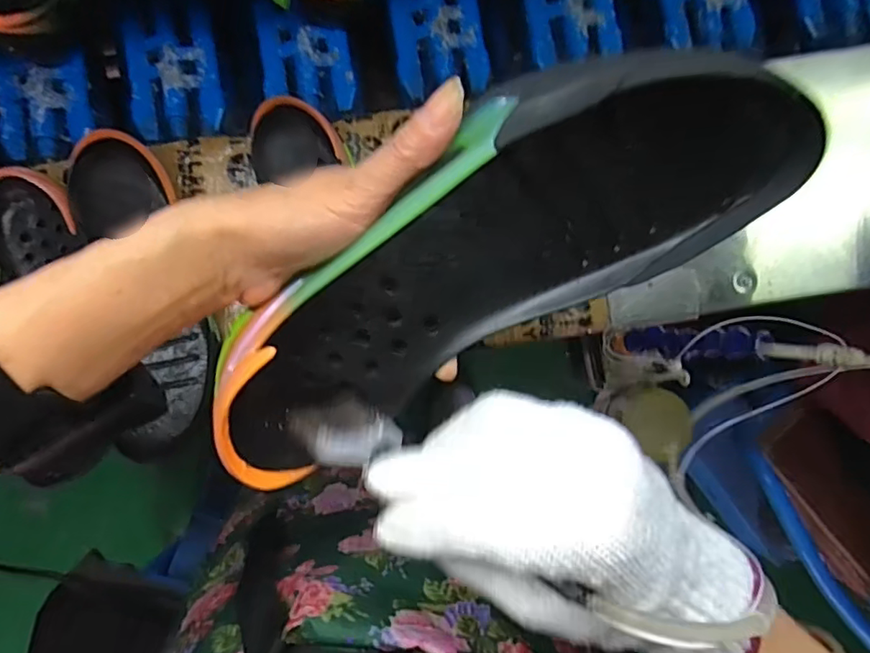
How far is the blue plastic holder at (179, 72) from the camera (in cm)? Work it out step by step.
Edges: (160, 3), (182, 138)
Physical span: about 14.3 cm
Apparent span = sqrt((182 - 160)^2 + (138 - 3)^2) = 137 px
Focal length: about 560 px
Distance from the camera = focal length * physical span / apparent span = 560 * 14.3 / 137 = 58.5 cm
